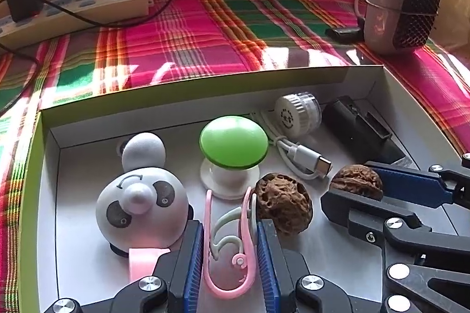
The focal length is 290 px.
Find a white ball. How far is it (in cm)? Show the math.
Position in the image: (144, 149)
Edges: (122, 154), (164, 148)
Apparent span = √((164 - 122)² + (154 - 148)²) = 42 px
Actual span ≈ 2.2 cm
Depth = focal length × actual span / apparent span = 290 × 2.2 / 42 = 15.2 cm
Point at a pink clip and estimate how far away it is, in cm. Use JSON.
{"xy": [245, 260], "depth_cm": 10.8}
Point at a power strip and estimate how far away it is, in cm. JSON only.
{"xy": [126, 0], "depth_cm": 27.0}
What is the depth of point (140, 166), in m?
0.138
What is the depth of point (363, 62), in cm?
26.3
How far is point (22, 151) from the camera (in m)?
0.161
